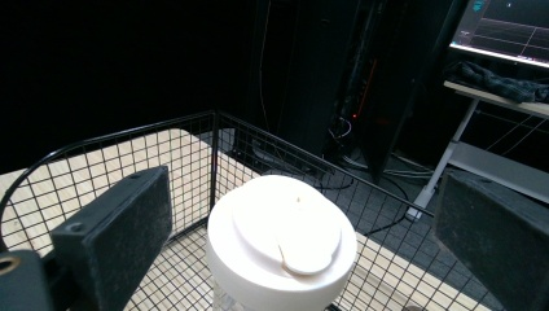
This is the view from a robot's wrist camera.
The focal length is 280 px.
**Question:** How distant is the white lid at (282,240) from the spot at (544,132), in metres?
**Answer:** 1.933m

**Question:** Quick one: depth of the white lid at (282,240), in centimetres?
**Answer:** 13.6cm

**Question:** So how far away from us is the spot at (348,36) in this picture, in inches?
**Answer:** 53.0in

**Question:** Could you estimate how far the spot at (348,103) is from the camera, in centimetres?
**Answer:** 171.6cm

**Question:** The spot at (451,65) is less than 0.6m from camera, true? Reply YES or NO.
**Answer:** NO

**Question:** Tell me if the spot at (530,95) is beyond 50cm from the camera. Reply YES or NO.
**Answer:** YES

